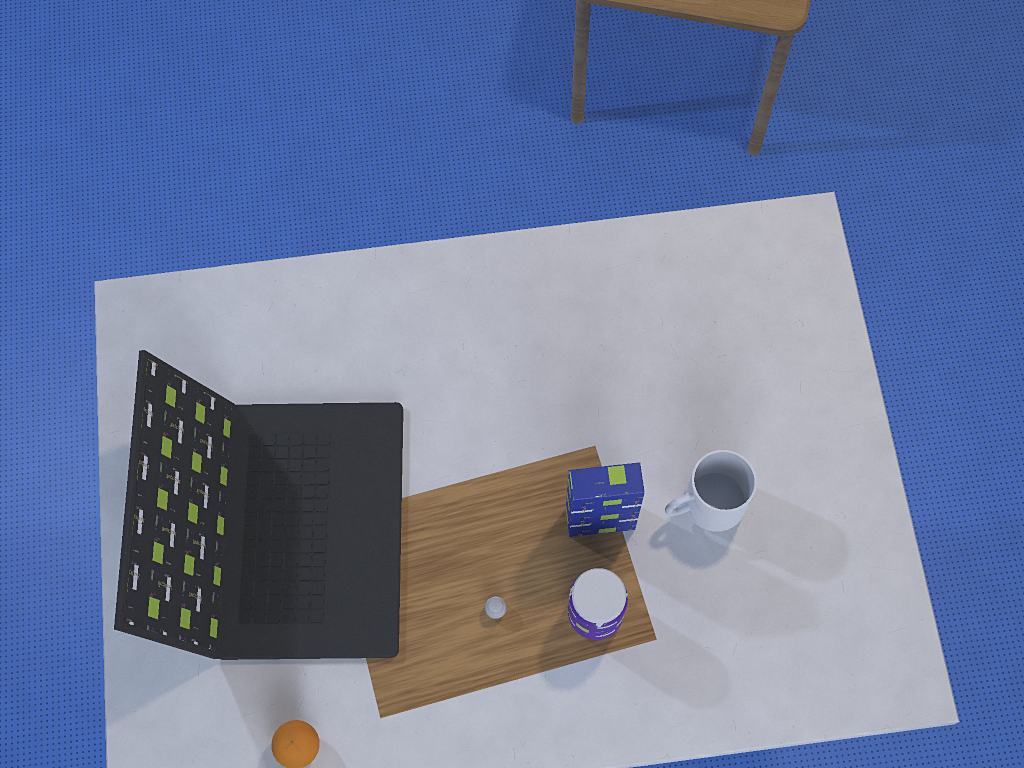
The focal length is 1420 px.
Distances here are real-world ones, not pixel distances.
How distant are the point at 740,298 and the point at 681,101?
1.121 meters

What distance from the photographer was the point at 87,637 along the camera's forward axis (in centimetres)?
266.3

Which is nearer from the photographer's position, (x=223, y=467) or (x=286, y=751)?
(x=286, y=751)

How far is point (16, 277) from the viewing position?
2.931 meters

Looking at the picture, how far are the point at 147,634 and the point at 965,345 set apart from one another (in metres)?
1.794

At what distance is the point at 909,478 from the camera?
9.018ft

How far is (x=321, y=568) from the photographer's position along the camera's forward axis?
6.234 feet

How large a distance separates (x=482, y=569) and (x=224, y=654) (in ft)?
1.166

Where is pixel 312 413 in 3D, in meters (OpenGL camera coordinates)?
(-0.277, -0.041, -1.980)

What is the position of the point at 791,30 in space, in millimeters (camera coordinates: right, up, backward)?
(507, 641, -2584)

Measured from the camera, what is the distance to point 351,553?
75.11 inches

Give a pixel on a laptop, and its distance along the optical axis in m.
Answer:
[260,524], 1.923 m

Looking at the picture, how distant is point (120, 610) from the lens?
1679 mm

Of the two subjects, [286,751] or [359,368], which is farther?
[359,368]

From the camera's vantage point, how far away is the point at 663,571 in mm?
1905

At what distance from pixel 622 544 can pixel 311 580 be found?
1.374ft

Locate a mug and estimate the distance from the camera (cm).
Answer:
[718, 489], 194.0 cm

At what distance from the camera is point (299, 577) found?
1.896m
